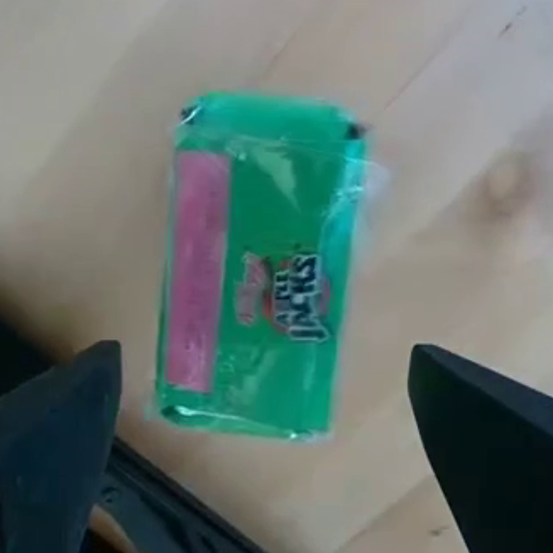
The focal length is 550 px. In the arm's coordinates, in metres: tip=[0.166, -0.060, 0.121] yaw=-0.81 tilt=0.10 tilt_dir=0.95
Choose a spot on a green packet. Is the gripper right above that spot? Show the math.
Green packet: at (262, 315)
Spot straight below the gripper: (260, 347)
Error right in the picture ≈ 0.000 m
Error up in the picture ≈ 0.007 m
Picture right, in the arm's axes = (cos(yaw), sin(yaw)) = (cos(-0.81), sin(-0.81)) = (0.689, -0.724)
Picture up, in the arm's axes = (-sin(yaw), cos(yaw)) = (0.724, 0.689)
Move = error right × picture right + error up × picture up = 0.000 × (0.689, -0.724) + 0.007 × (0.724, 0.689) = (0.005, 0.005) m
New position = tip + move = (0.166, -0.060) + (0.005, 0.005) = (0.171, -0.055) m
Distance to move = √(0.005² + 0.005²) = 0.007 m
Lined up (within 0.02 m)? 0.007 < 0.02, so yes
